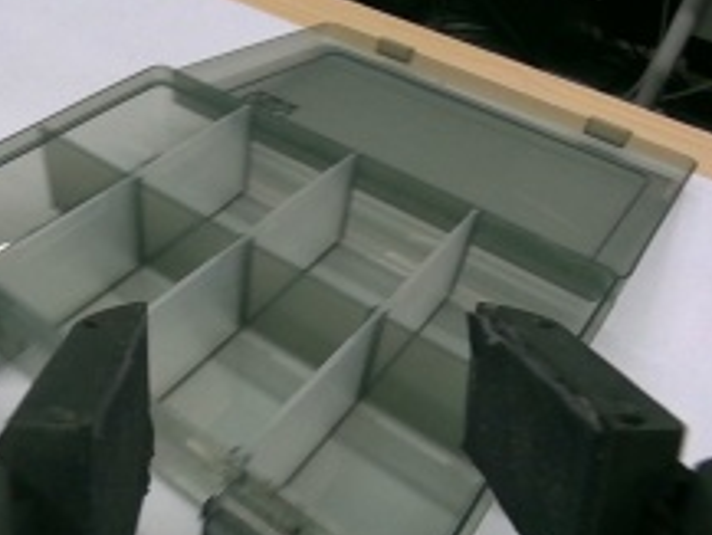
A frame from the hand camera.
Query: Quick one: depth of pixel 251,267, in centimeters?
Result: 22.6 centimeters
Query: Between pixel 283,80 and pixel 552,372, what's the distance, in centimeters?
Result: 29.4 centimeters
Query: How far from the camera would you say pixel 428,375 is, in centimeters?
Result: 20.6 centimeters
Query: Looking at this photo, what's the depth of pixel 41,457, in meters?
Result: 0.066 meters
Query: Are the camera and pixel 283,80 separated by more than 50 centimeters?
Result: no
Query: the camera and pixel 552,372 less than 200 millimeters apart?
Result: yes
